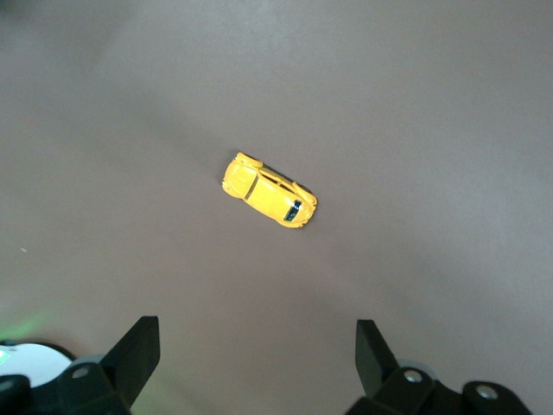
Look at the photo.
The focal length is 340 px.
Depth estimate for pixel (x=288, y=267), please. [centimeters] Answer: Its depth is about 40.3 cm.
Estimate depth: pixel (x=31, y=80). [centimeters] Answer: The camera is 39.0 cm from pixel (x=31, y=80).
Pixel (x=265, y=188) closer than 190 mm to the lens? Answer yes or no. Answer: No
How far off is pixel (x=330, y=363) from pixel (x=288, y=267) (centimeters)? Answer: Around 14.0 cm, point to point.
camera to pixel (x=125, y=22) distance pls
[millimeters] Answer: Close to 360 mm.
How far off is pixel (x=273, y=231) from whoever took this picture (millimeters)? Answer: About 394 mm.
